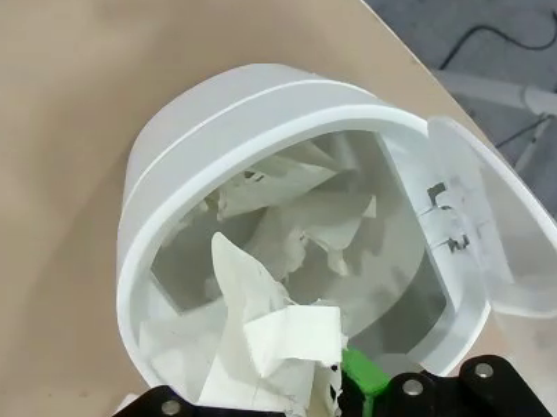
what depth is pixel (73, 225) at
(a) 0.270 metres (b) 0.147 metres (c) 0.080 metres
a
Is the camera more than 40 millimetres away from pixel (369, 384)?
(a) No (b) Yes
b
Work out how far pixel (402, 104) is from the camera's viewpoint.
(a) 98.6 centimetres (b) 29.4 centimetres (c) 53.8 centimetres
b
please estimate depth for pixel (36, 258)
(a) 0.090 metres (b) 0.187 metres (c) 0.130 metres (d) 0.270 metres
d
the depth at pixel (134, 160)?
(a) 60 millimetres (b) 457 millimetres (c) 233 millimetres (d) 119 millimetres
c
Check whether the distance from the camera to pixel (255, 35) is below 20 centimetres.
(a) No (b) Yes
a
